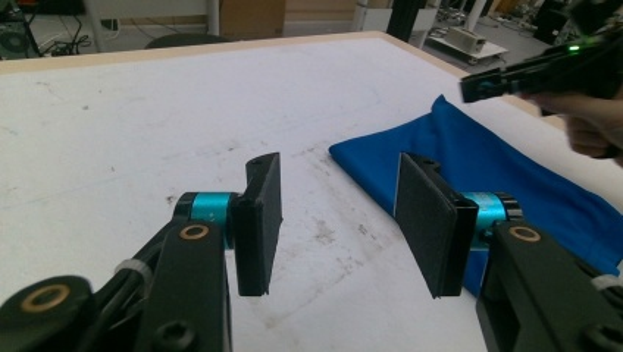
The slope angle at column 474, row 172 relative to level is 2°.
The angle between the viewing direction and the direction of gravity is 49°.
